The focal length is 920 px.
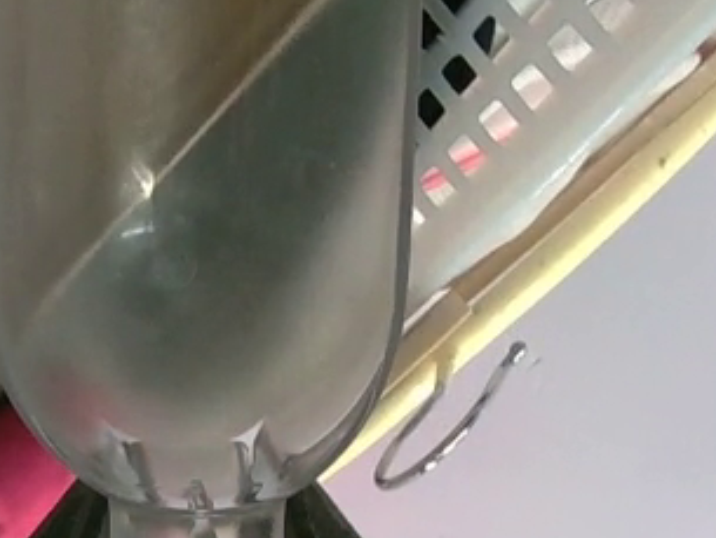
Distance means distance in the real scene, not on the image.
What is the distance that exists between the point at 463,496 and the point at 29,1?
0.49 m

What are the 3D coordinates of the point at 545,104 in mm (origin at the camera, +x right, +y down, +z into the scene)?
(38, -33, 200)

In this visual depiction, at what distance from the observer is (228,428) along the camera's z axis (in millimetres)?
131

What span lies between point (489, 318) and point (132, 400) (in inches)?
7.28

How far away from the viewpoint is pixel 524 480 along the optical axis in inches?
21.46

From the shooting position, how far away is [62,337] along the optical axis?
0.430ft

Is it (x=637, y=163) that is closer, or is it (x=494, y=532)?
(x=637, y=163)

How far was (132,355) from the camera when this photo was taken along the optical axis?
0.13 meters

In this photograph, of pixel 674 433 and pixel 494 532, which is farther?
pixel 494 532

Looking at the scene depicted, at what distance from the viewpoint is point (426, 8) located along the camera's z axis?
21.4 cm

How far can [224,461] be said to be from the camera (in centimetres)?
12.8

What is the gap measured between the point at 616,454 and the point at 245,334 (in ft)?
1.36

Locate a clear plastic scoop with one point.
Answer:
(179, 144)

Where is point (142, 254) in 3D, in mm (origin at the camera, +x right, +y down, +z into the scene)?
(-32, -2, 134)

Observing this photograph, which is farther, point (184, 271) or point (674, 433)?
point (674, 433)

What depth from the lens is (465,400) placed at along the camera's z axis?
1.798ft

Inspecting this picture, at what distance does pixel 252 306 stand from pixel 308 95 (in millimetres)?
32

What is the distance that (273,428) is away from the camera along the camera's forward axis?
0.13m
